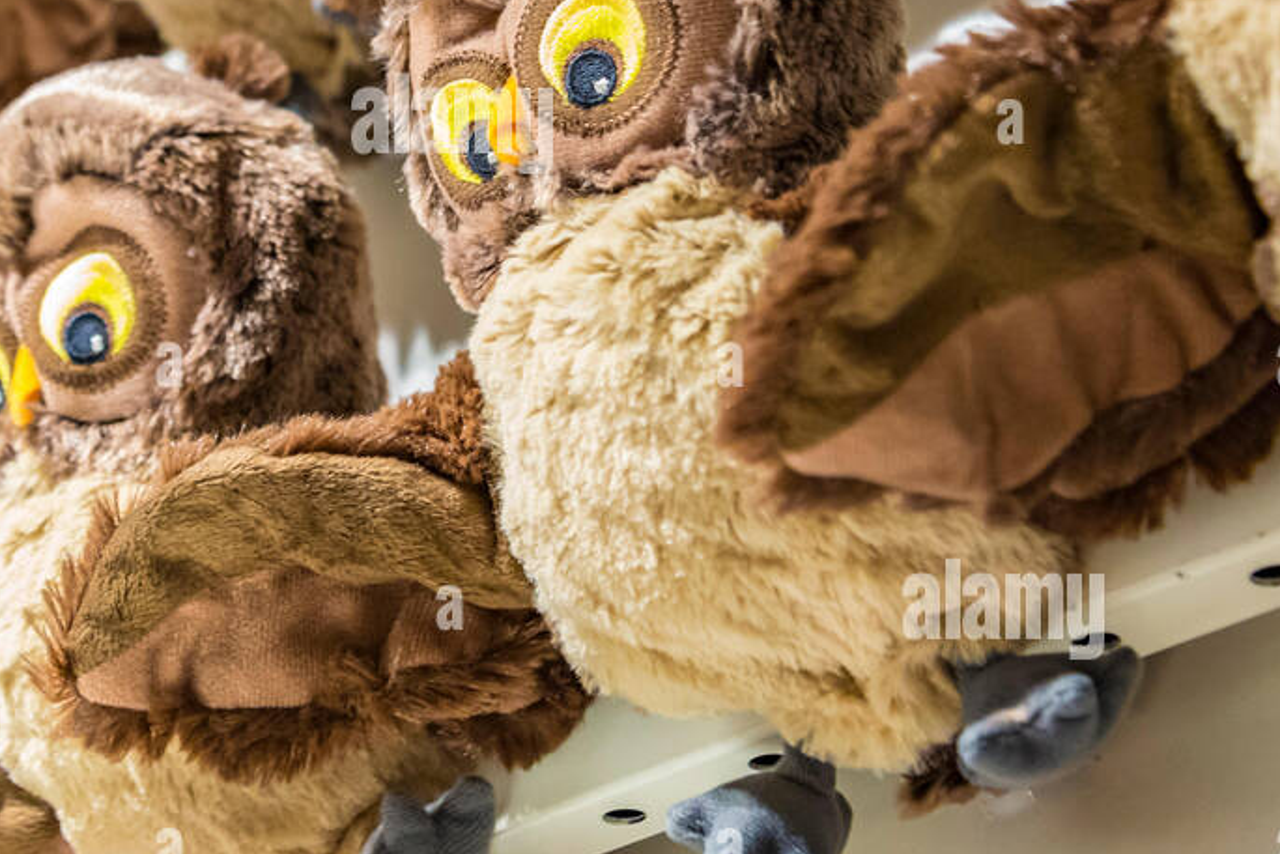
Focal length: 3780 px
Find the true width of the owl's brown wing at (1026, 286). Answer in cm. Format: JSON
Answer: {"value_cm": 10.9}
Estimate the distance from the camera to the owl's brown wing at (1026, 286). Answer in cm. Format: JSON
Answer: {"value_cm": 86.6}
